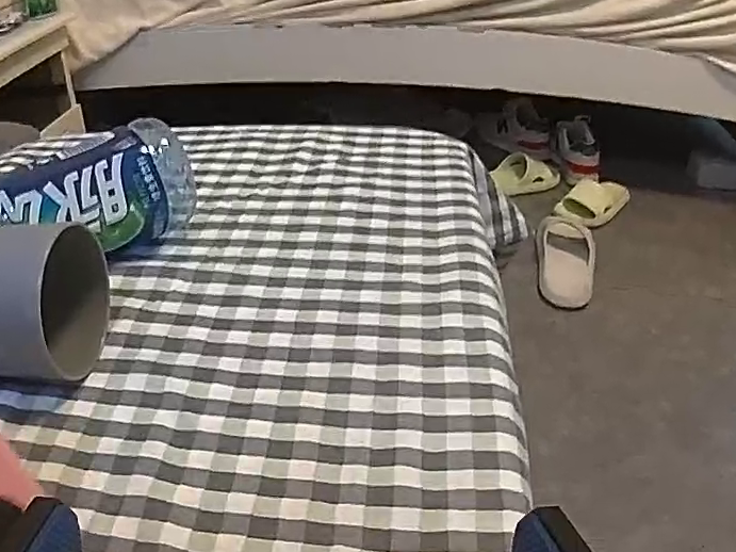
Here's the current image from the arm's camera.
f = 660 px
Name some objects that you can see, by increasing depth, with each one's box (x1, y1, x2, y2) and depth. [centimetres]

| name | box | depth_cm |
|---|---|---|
| slipper | [536, 216, 595, 310] | 121.0 |
| slipper | [553, 180, 631, 228] | 134.6 |
| slipper | [491, 152, 559, 196] | 148.9 |

